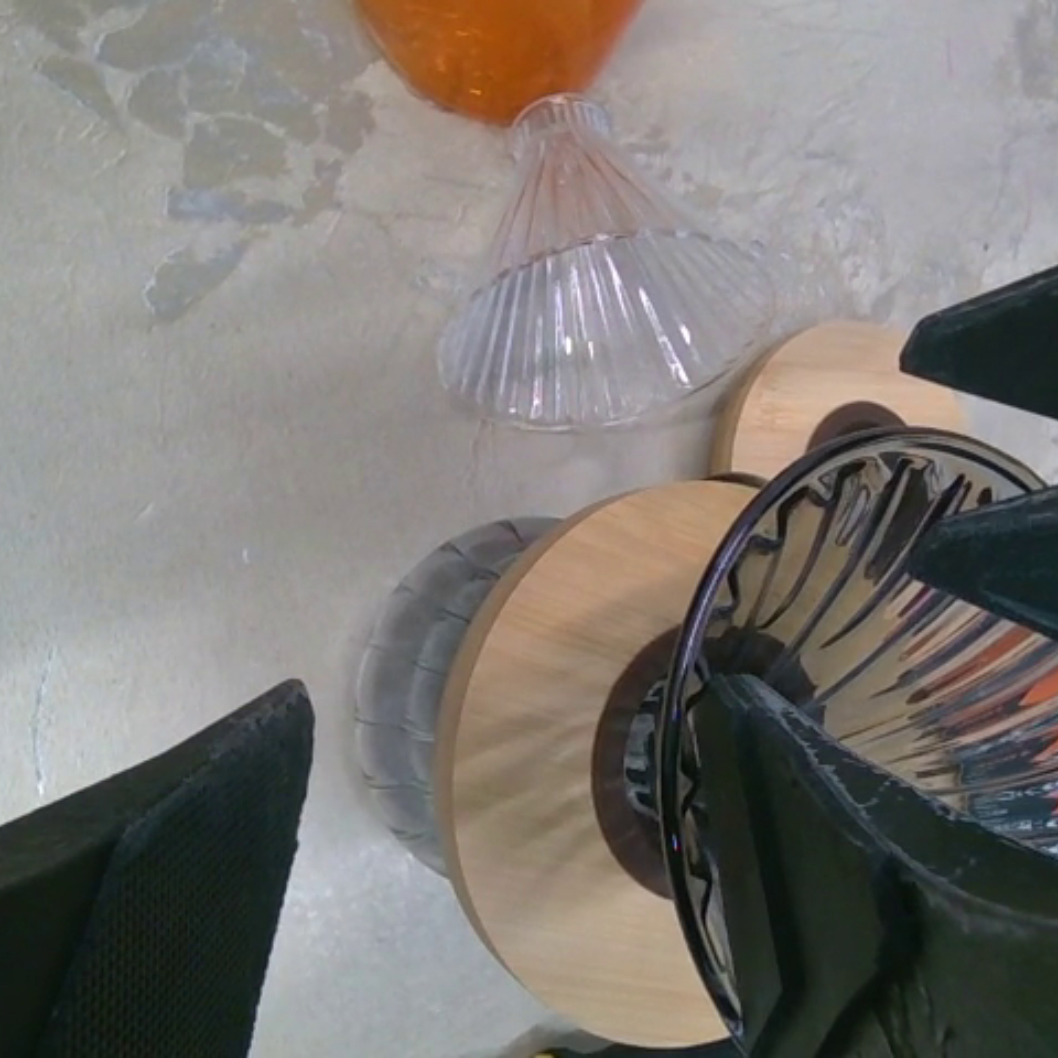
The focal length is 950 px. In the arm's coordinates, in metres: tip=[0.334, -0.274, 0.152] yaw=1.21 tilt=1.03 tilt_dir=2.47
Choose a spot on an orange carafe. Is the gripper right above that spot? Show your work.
Orange carafe: at (490, 54)
Going straight down, the gripper lands at: (446, 683)
Error right in the image ≈ 0.035 m
Error up in the image ≈ 0.177 m
Image right, in the arm's axes = (cos(yaw), sin(yaw)) = (cos(1.21), sin(1.21)) = (0.353, 0.936)
Image up, in the arm's axes = (-sin(yaw), cos(yaw)) = (-0.936, 0.353)
Move = error right × image right + error up × image up = 0.035 × (0.353, 0.936) + 0.177 × (-0.936, 0.353) = (-0.153, 0.095) m
Target = tip + move = (0.334, -0.274) + (-0.153, 0.095) = (0.181, -0.179) m
Length of the move = √((-0.153)² + 0.095²) = 0.180 m
Lined up (within 0.02 m)? 0.180 ≥ 0.02, so no
